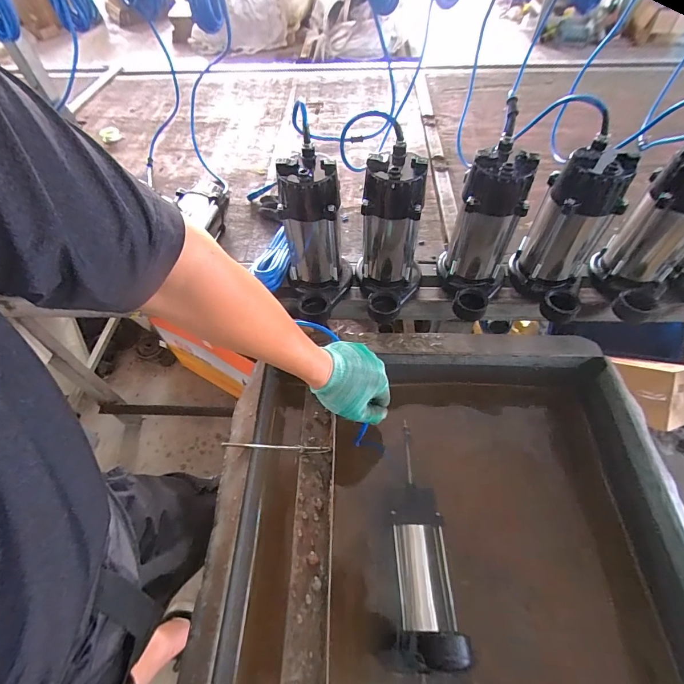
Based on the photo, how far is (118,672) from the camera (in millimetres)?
365

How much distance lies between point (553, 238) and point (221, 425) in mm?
1168

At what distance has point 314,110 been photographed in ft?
3.569

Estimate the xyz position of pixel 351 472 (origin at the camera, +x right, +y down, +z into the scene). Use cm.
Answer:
(1.6, 23.0, 65.8)

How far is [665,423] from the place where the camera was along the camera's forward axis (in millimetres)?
1022

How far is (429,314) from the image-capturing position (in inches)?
27.32

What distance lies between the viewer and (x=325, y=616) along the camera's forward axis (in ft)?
1.347

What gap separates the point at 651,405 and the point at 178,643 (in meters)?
1.378

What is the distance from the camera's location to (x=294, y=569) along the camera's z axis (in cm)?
43.4

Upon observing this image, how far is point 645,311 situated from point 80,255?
30.00 inches

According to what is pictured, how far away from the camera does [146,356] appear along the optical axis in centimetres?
151.3

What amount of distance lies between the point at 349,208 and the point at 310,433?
1.739ft

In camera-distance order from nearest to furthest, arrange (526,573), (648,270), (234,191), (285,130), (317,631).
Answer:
(317,631) < (526,573) < (648,270) < (234,191) < (285,130)

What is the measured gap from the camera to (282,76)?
3.898 ft

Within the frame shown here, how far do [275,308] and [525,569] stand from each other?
1.749 feet

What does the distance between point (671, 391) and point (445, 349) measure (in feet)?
2.773

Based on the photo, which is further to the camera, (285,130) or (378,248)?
(285,130)

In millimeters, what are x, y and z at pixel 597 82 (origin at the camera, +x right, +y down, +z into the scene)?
(776, -791, 1124)

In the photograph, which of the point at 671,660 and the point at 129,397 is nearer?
the point at 671,660

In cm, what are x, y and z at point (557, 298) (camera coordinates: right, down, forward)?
(35.7, -7.2, 61.6)

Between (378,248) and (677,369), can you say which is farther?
(677,369)

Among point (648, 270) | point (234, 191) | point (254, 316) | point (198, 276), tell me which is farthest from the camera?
point (234, 191)

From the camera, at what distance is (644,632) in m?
0.455
